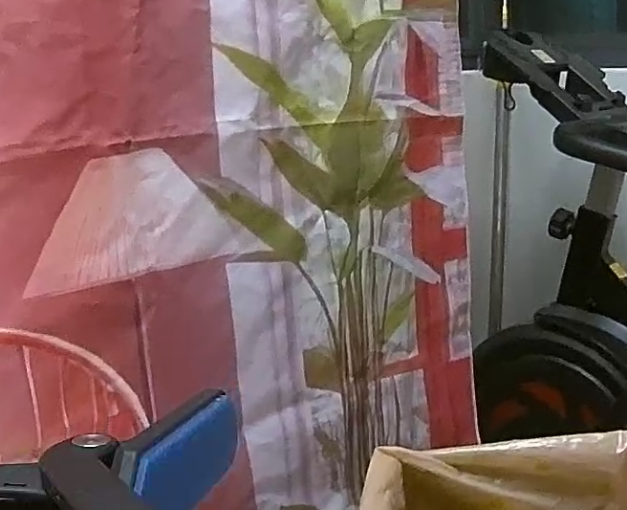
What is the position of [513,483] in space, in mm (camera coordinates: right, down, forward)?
(143, 171, 496)

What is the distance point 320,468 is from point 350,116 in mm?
434

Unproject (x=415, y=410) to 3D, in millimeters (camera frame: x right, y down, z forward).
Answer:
(136, 214, 961)

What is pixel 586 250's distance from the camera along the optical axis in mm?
1119

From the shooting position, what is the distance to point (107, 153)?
642 mm

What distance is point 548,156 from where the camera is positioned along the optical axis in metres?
1.471

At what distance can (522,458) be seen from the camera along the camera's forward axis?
0.492 metres

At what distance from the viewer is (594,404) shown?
113.3 cm

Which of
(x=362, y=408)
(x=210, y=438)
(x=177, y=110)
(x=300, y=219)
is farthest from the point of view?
(x=362, y=408)

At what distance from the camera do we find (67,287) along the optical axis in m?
0.636

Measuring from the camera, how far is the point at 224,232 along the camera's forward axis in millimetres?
743

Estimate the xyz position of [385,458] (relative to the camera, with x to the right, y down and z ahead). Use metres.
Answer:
(0.049, 0.147, 0.502)

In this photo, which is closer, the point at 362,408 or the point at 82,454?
the point at 82,454

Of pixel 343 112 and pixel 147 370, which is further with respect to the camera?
pixel 343 112

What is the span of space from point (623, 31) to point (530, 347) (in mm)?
753

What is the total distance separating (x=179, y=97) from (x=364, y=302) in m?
0.352

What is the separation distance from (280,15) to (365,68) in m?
0.136

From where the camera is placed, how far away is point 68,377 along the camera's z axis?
0.648 meters

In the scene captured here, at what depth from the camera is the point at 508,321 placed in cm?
155.6

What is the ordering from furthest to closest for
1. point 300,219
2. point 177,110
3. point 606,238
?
1. point 606,238
2. point 300,219
3. point 177,110

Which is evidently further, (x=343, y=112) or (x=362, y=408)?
(x=362, y=408)

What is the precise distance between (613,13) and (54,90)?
4.218 ft

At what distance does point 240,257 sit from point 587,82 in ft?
2.310
